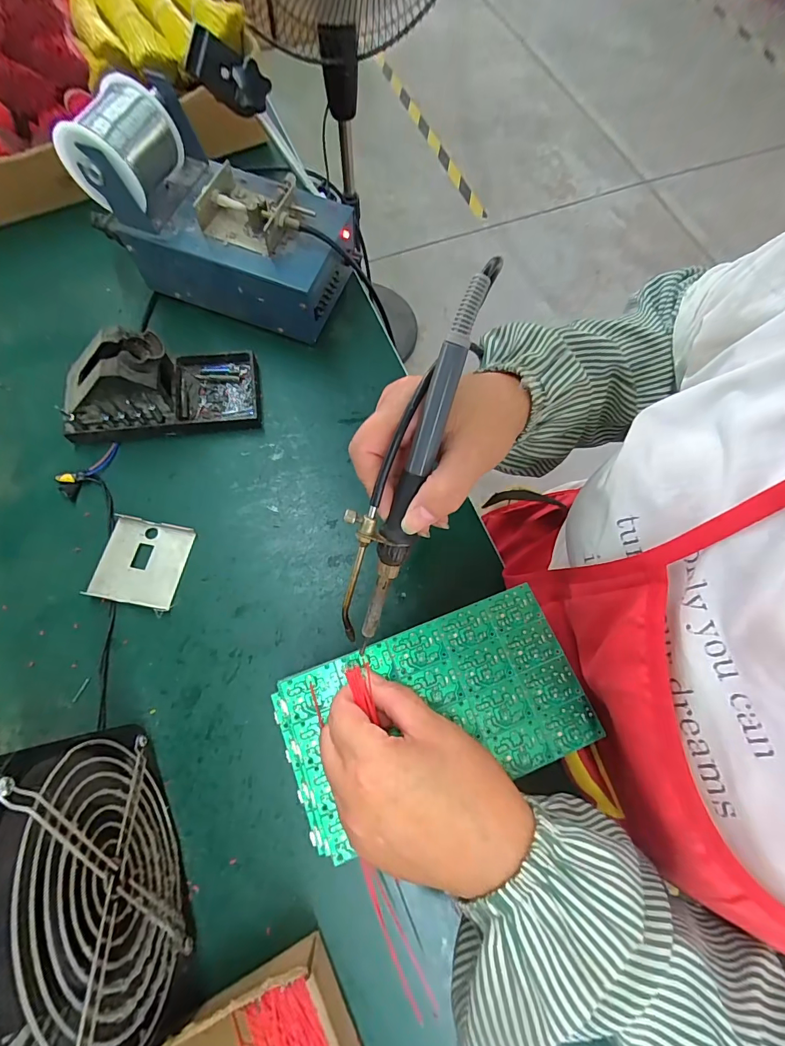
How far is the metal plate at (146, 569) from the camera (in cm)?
34.9
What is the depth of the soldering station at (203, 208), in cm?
39.3
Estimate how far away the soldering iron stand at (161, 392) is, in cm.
37.1
